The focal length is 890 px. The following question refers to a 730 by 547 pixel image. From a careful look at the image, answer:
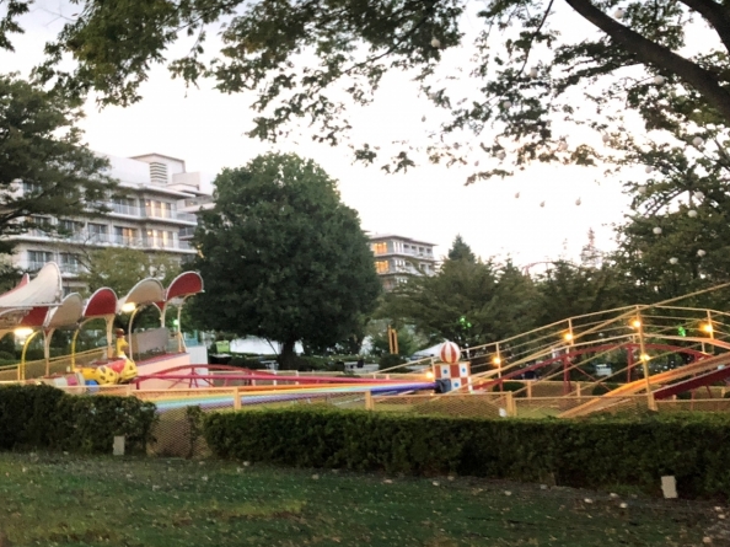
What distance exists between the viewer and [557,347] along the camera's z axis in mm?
16995

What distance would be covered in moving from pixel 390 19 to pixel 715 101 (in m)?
4.74

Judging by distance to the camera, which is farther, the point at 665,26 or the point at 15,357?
the point at 15,357

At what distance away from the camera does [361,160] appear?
45.8 feet

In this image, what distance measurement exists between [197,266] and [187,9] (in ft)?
128

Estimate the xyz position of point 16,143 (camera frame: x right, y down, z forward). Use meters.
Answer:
(-13.72, -5.12, 34.20)

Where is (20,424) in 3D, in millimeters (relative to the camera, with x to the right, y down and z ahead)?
(-5794, 2543, 14655)

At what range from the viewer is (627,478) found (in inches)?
397

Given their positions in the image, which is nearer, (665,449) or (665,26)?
(665,449)

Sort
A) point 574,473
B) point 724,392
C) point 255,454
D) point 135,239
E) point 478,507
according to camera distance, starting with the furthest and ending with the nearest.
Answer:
1. point 135,239
2. point 724,392
3. point 255,454
4. point 574,473
5. point 478,507

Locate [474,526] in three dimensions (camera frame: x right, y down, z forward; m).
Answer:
(0.95, 2.21, 7.89)

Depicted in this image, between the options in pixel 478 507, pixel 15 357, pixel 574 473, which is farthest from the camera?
pixel 15 357

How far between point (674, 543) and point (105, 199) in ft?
118

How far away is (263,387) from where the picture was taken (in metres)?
21.4

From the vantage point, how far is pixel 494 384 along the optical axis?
1980 cm

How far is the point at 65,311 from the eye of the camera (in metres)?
23.5

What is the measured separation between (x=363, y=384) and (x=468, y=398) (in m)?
10.3

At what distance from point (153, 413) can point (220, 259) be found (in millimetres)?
33705

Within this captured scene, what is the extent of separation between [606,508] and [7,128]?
3186 cm

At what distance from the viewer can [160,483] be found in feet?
34.3

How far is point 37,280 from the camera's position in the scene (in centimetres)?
2381

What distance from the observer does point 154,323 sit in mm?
62283

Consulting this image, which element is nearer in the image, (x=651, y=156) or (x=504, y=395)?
(x=504, y=395)
